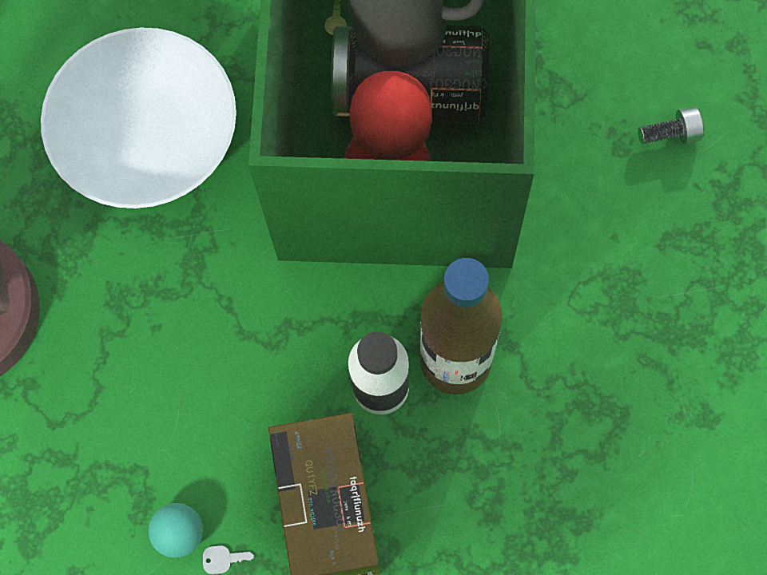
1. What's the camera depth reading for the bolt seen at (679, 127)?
around 117.3 cm
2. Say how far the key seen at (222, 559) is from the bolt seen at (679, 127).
around 52.9 cm
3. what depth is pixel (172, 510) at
around 107.1 cm
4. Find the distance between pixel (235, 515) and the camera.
around 110.7 cm
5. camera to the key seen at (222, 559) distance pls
around 109.4 cm
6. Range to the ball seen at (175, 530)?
around 106.2 cm
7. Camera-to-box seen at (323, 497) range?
around 103.5 cm
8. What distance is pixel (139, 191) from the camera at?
around 117.7 cm
